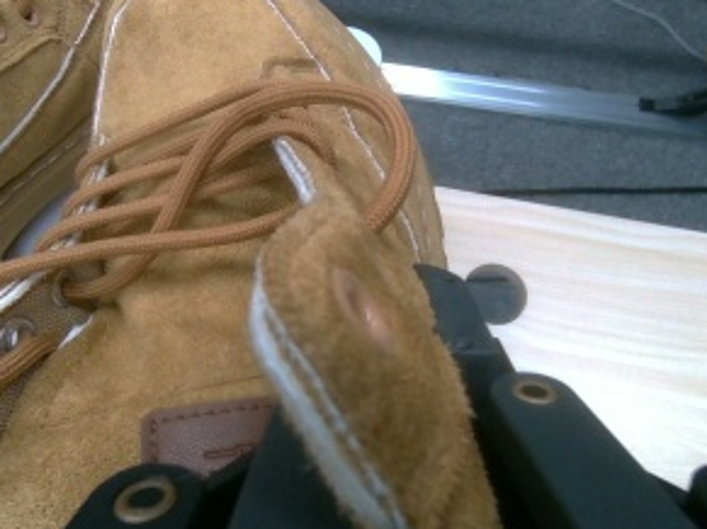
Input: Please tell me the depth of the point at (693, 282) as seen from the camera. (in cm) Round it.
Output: 41 cm from the camera.
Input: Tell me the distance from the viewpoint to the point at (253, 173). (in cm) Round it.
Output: 14 cm.
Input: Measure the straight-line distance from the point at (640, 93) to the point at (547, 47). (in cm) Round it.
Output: Roughly 25 cm in a straight line.
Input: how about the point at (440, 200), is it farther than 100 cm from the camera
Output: no
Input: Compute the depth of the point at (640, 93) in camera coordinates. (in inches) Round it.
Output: I'd estimate 51 in.
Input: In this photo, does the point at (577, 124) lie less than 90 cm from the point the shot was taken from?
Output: no
